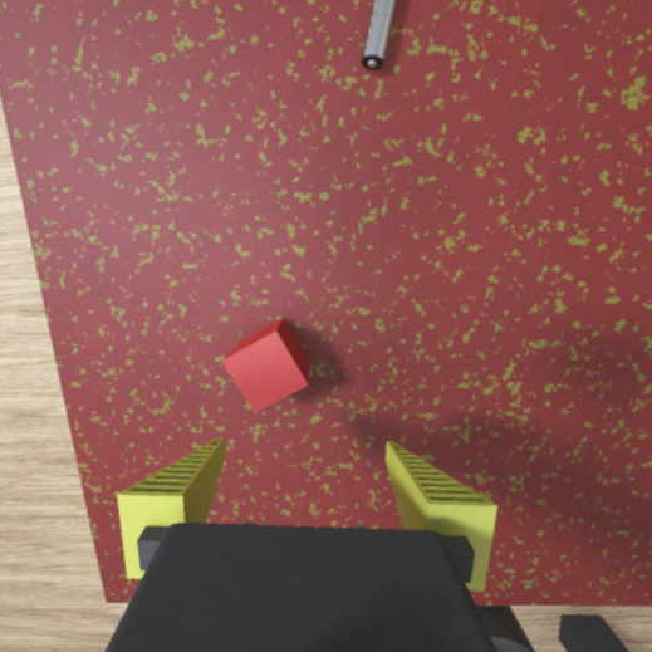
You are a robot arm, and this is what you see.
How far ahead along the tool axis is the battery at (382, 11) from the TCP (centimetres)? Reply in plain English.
Along the gripper's pointing direction, the battery at (382, 11) lies ahead of the fingertips by 7.1 centimetres.
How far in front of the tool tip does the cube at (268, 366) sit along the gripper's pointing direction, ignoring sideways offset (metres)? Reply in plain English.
Depth-wise, along the approach, the cube at (268, 366) lies in front of the fingers by 0.044 metres.
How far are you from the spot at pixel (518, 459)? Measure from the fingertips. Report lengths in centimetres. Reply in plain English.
The distance from the fingertips to the spot at pixel (518, 459) is 19.0 centimetres.
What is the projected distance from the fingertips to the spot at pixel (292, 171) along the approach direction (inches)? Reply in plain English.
Measured along the approach axis, the fingertips are short of the spot at pixel (292, 171) by 3.3 inches.
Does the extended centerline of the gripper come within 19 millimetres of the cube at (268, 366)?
No.
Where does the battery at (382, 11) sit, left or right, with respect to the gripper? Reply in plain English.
Aligning the TCP with the battery at (382, 11) requires a shift to the right.
